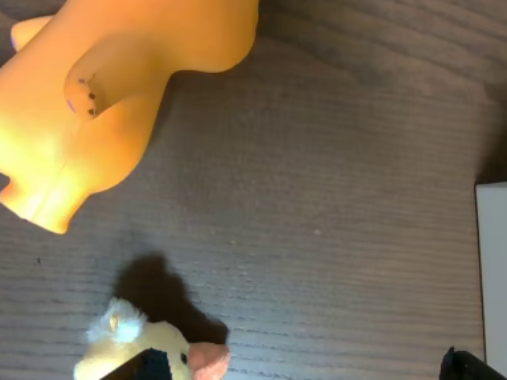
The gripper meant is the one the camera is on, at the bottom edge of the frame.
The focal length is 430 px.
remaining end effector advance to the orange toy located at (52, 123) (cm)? roughly 7.5 cm
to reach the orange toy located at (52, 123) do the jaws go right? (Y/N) N
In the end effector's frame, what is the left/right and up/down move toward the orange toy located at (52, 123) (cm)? left: 8.5 cm / up: 3.8 cm
